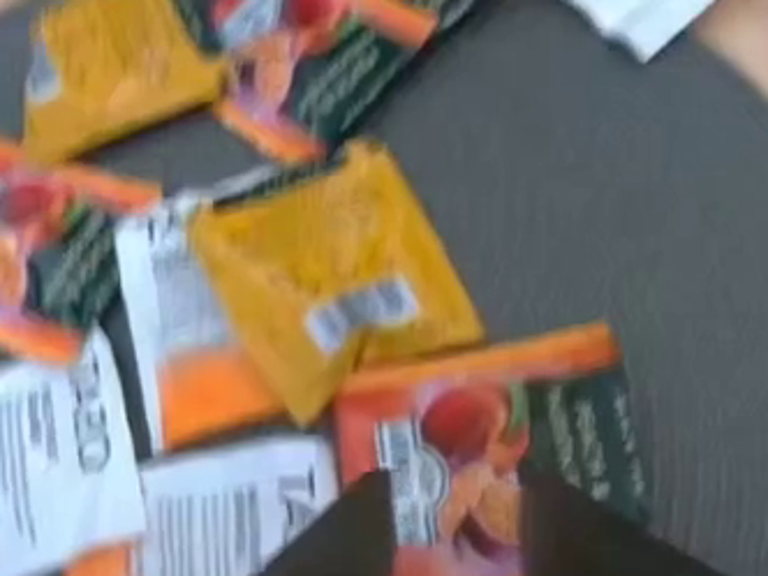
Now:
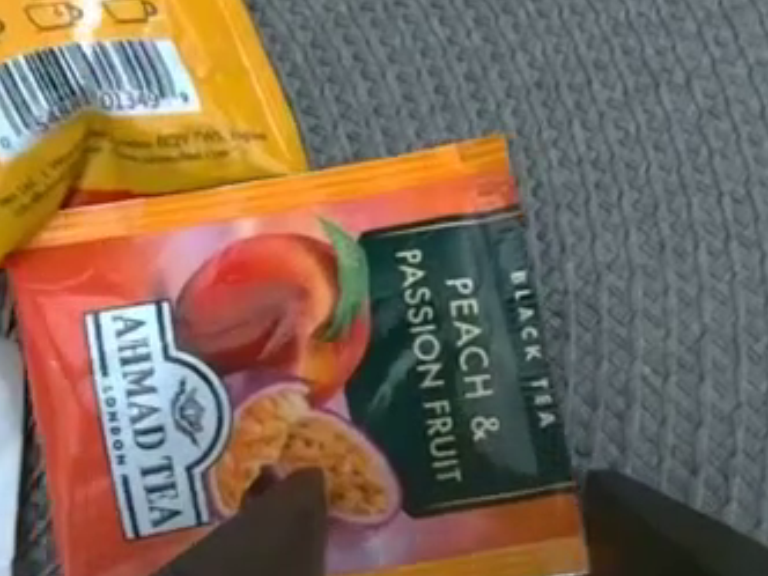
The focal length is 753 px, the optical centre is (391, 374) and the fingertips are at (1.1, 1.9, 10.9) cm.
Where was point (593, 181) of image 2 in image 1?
[662, 331]
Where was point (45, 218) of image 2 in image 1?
[347, 377]
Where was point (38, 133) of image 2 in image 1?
[342, 337]
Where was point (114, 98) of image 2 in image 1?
[377, 314]
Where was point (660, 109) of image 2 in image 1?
[700, 281]
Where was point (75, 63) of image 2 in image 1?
[357, 300]
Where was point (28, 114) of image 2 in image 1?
[337, 329]
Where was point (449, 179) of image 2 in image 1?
[573, 338]
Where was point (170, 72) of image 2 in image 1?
[404, 296]
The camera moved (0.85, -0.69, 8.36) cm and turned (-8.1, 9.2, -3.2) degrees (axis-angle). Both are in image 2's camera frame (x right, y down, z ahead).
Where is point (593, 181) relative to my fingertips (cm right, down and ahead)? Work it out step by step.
Match in image 1: (662, 331)
Lens distortion: small
Corrected for the turn = (662, 331) rotated by (8.1, -9.2, 3.2) degrees = (540, 238)
Shift in y = 238 - 181 = 57 px
Pixels from centre = 238 - 374 = -136 px
Depth = (focal length × move down - pixels from centre × move ahead) / shift = (753 × (-0.69) - (-136) × 8.36) / 57 = (-519.57 - (-1136.96)) / 57 = 617.39 / 57 = 10.8 cm
Right of the camera = (x - centre x) × depth / focal length = (593 - 391) × 10.8 / 753 = 2.9 cm
Down from the camera = (y - centre y) × depth / focal length = (181 - 374) × 10.8 / 753 = -2.8 cm
Offset = (right, down, depth) - fingertips = (2.9, -2.8, 10.8) - (1.1, 1.9, 10.9) = (1.8, -4.7, -0.1) cm
Between the fingers? no
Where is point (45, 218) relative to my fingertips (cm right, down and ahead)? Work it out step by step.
Match in image 1: (347, 377)
Lens distortion: small
Corrected for the turn = (347, 377) rotated by (8.1, -9.2, 3.2) degrees = (225, 263)
Shift in x = 225 - 45 = 180 px
Pixels from centre = 225 - 391 = -166 px
Depth = (focal length × move right - pixels from centre × move ahead) / shift = (753 × 0.85 - (-166) × 8.36) / 180 = (640.05 - (-1387.76)) / 180 = 2027.81 / 180 = 11.3 cm
Right of the camera = (x - centre x) × depth / focal length = (45 - 391) × 11.3 / 753 = -5.2 cm
Down from the camera = (y - centre y) × depth / focal length = (218 - 374) × 11.3 / 753 = -2.3 cm
Offset = (right, down, depth) - fingertips = (-5.2, -2.3, 11.3) - (1.1, 1.9, 10.9) = (-6.3, -4.2, 0.4) cm
Between the fingers? no
